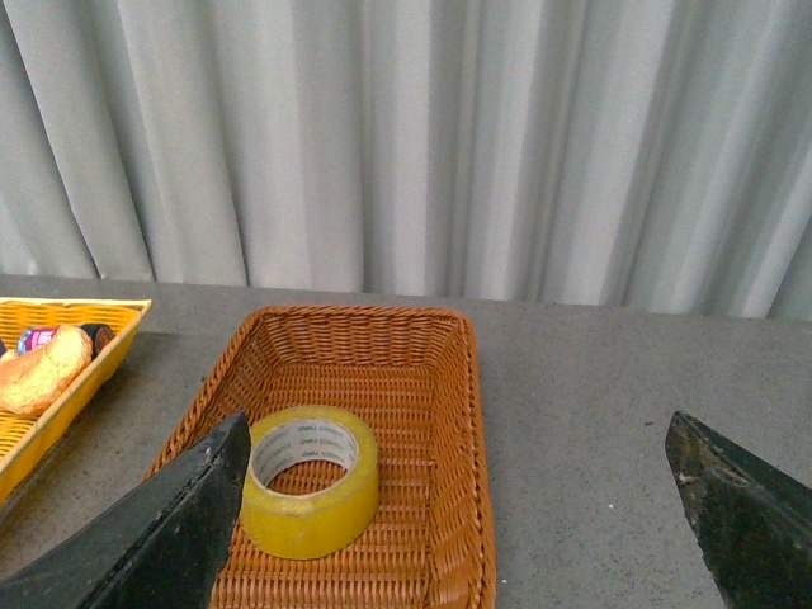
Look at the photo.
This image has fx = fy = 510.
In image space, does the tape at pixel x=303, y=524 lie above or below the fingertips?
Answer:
below
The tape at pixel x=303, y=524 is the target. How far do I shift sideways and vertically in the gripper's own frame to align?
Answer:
7.8 cm left, then 22.4 cm down
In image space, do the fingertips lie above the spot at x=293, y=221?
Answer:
no
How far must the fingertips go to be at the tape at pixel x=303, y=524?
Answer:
about 27.8 cm
